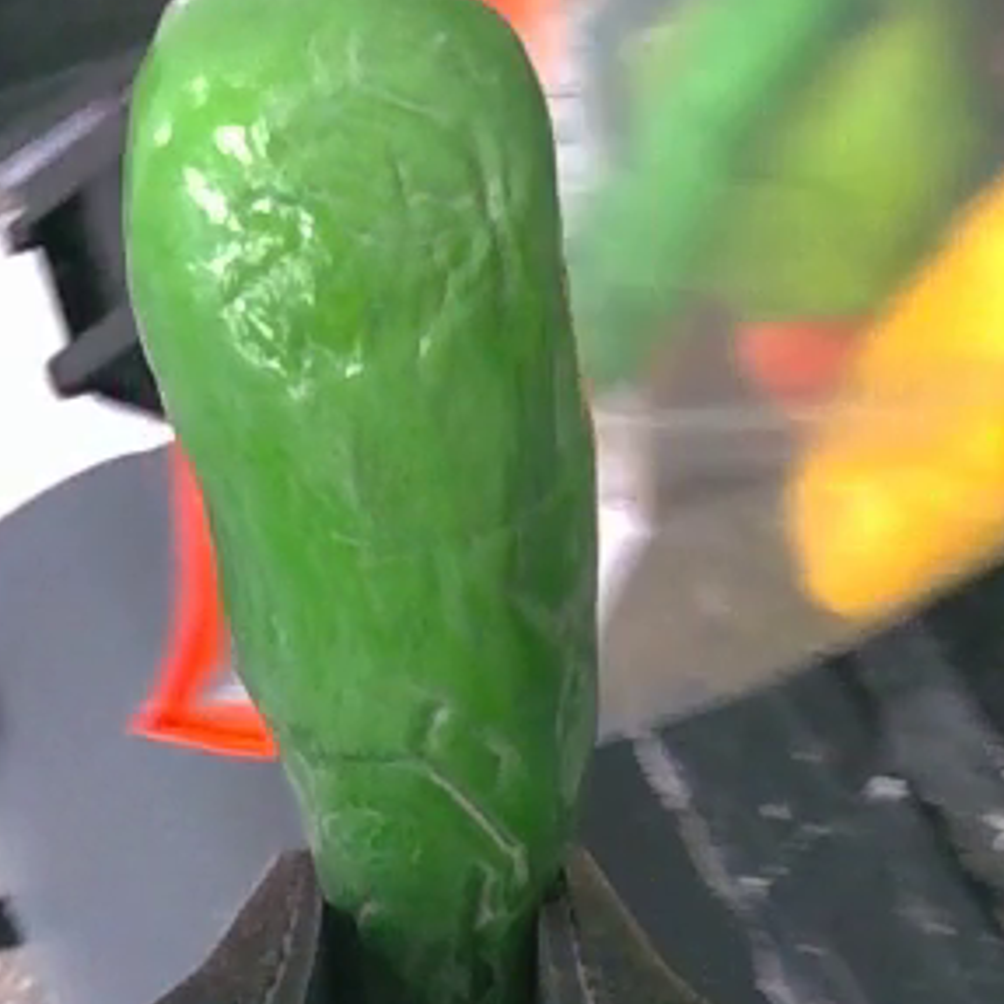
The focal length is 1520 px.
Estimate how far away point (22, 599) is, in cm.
77.3
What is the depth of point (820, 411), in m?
0.27
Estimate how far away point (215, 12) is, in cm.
9.0
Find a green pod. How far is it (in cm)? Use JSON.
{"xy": [348, 281], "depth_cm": 8.9}
